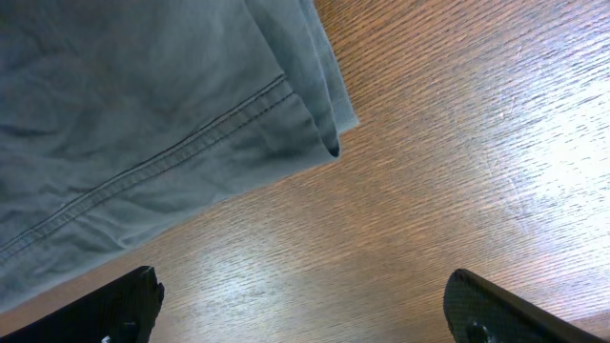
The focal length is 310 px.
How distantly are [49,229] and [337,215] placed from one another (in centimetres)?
19.9

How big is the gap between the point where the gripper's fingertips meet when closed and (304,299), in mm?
138

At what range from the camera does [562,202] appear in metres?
0.16

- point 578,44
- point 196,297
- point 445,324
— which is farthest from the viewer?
point 196,297

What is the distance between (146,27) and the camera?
0.15 m

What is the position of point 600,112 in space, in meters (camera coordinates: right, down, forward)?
(0.136, -0.026, 0.140)

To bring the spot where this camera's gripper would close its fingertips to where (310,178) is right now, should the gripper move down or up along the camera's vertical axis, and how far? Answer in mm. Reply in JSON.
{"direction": "up", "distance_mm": 30}

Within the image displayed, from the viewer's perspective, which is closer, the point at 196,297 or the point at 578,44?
the point at 578,44

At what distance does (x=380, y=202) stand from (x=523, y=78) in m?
0.09

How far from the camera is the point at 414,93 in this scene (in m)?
0.15

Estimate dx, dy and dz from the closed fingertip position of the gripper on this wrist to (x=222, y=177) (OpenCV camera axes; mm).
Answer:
(-42, -31, 70)

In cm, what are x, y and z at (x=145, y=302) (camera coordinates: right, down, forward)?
(-4.4, 3.7, 8.7)

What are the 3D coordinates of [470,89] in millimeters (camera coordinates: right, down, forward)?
(80, -39, 146)

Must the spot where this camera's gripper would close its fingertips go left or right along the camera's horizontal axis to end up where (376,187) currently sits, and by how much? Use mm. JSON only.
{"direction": "right", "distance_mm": 42}

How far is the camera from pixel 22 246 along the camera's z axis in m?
0.22

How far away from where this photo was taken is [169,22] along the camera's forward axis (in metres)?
0.14

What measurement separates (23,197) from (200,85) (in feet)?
0.53

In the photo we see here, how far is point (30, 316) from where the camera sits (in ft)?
0.96

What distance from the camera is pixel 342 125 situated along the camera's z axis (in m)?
0.15

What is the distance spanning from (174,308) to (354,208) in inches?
6.88

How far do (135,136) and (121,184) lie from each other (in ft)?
0.11

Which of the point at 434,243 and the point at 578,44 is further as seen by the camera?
the point at 434,243

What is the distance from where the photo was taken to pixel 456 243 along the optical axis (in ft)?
0.59

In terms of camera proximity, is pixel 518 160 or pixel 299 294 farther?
pixel 299 294

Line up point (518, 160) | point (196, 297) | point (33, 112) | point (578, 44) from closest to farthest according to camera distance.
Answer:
point (578, 44) < point (518, 160) < point (33, 112) < point (196, 297)

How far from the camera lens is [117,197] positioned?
18.8 cm
